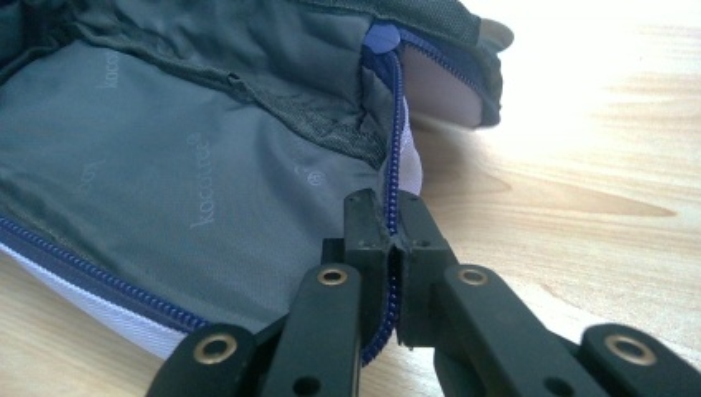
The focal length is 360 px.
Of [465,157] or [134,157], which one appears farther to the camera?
[465,157]

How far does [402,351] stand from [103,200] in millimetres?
124

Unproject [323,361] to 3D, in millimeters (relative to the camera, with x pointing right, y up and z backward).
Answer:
(-4, -24, -52)

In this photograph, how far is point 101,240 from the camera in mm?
112

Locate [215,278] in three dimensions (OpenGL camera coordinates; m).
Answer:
(-0.038, -0.023, -0.101)

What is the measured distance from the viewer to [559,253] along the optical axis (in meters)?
0.160

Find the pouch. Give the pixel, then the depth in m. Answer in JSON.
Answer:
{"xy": [166, 156], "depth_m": 0.141}

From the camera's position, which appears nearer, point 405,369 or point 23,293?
point 405,369

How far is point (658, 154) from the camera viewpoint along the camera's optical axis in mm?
185

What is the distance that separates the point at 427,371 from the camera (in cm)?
13.8

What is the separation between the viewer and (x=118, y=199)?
12.5cm

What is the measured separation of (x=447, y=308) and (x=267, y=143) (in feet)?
0.329

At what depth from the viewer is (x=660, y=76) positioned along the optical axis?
21.7cm

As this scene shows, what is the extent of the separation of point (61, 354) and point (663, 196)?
0.284 m

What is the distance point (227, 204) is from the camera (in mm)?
122

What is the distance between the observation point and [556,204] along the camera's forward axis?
174mm

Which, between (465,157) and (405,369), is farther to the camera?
(465,157)

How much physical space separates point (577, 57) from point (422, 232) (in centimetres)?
22.7
